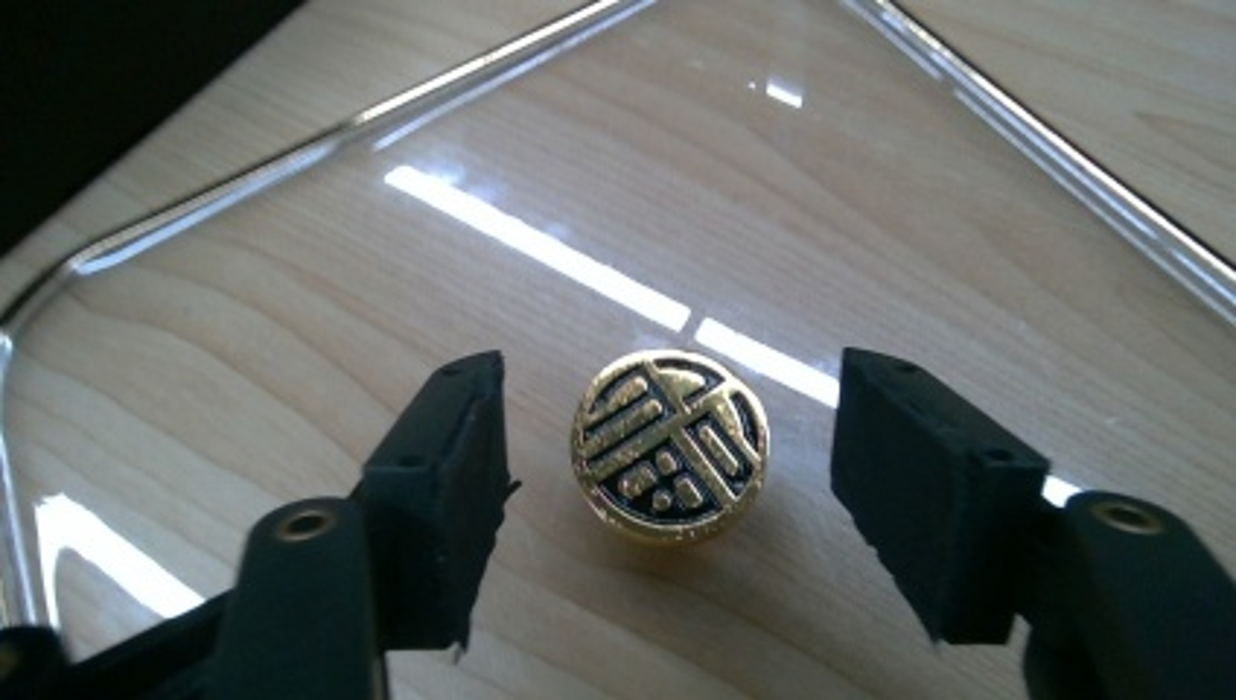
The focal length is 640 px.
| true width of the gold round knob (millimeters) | 27 |
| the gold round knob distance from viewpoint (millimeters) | 90 |
